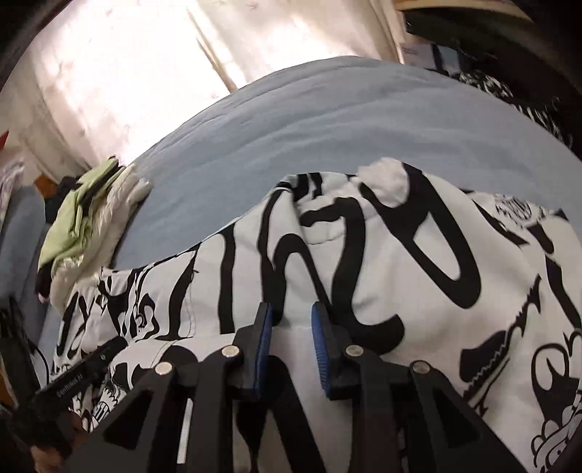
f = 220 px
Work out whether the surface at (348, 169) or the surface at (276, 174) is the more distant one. surface at (276, 174)
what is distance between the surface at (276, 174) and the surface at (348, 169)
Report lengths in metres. 0.077
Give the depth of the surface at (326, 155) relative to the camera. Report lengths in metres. 0.212
